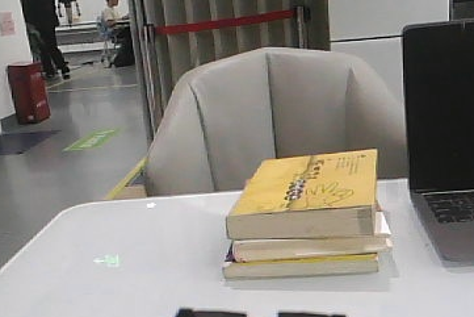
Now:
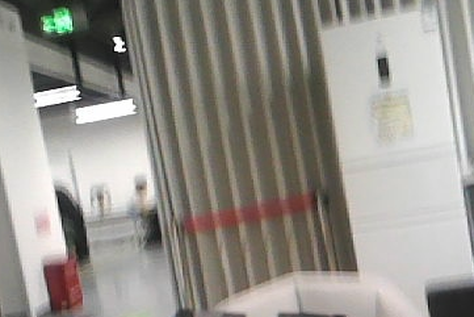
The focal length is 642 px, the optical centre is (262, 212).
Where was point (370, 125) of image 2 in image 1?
out of view
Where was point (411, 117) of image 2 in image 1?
out of view
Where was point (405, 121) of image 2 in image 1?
out of view
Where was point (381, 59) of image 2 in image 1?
out of view
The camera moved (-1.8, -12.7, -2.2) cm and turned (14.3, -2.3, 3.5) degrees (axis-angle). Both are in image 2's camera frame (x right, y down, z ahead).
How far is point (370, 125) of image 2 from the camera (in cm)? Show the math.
Match in image 1: out of view, so can't triangulate
Estimated depth: about 340.2 cm
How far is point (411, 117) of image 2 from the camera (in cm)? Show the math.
Match in image 1: out of view, so can't triangulate
Estimated depth: about 336.5 cm
